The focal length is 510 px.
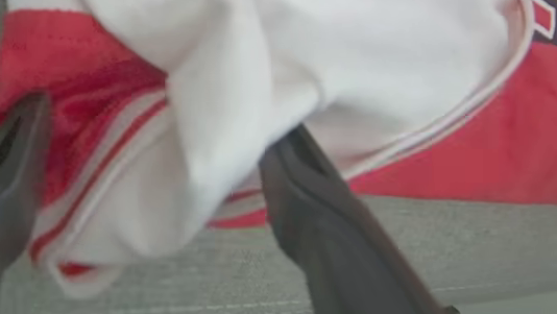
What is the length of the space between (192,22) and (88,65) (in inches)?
0.93

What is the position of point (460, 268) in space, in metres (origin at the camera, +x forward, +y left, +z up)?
(0.231, -0.067, -0.041)

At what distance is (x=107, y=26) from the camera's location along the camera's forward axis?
93 mm

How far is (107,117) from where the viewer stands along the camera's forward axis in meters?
0.101

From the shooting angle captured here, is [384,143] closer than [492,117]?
Yes

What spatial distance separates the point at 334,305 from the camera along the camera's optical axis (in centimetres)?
7.5

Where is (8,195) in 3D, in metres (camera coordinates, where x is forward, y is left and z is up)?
(0.071, 0.040, -0.007)

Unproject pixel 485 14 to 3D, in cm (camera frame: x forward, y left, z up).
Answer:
(13.3, -4.8, 3.4)

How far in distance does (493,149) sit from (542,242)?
94 millimetres

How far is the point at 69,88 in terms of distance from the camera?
3.86 inches

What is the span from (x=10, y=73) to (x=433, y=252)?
0.170m

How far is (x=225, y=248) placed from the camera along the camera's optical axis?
0.515 feet

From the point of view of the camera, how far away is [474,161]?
183 mm

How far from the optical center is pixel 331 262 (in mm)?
77

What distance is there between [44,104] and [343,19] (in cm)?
6.4

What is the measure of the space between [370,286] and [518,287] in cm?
22.2

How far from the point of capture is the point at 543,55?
20.0 cm

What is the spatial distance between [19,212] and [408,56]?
91mm

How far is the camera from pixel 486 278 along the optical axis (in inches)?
9.72
